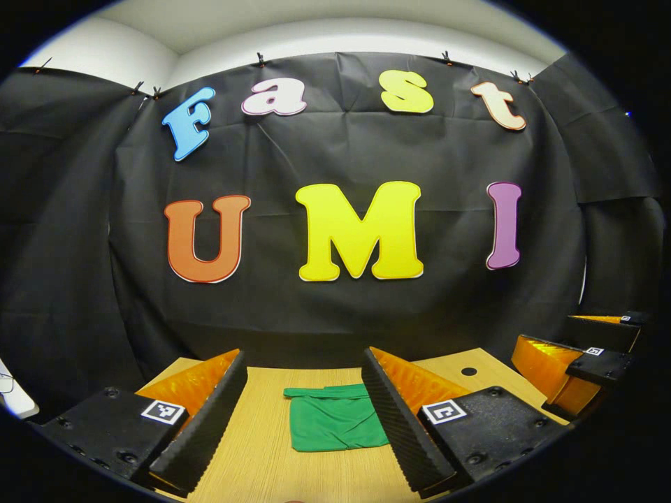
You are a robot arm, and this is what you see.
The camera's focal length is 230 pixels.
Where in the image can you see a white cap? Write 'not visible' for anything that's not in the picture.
not visible
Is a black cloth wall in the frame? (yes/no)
Yes
